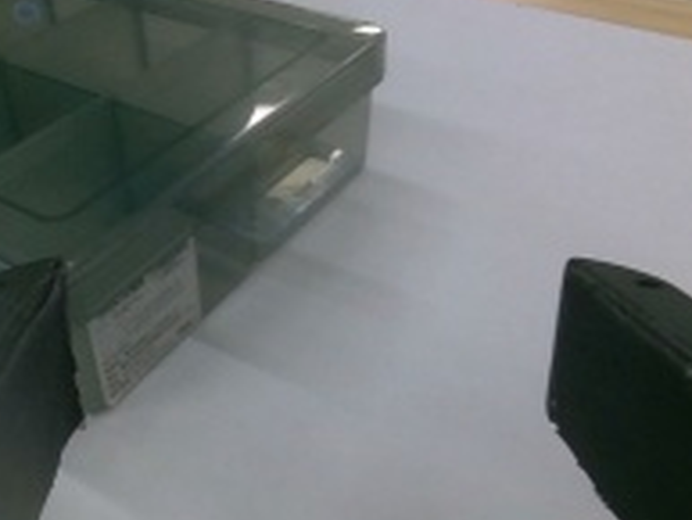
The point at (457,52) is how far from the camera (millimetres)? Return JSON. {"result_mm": 320}
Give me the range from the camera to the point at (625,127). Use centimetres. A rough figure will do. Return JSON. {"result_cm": 28}
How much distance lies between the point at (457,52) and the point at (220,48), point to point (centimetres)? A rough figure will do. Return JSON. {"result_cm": 13}
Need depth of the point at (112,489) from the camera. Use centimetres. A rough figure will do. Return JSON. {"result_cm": 16}
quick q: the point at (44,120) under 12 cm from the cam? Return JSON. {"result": false}
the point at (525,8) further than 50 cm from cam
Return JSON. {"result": false}
